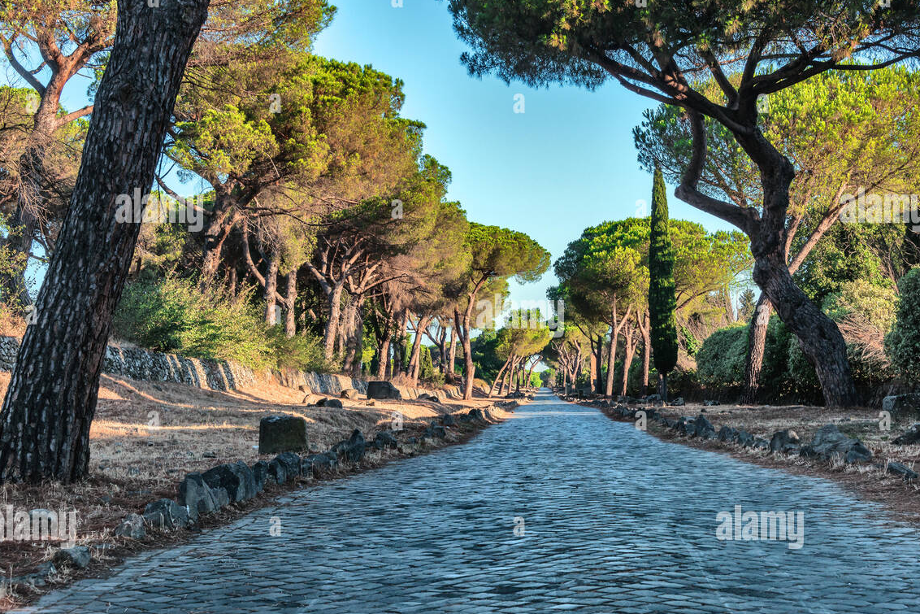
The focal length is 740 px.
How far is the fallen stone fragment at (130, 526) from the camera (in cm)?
546.9
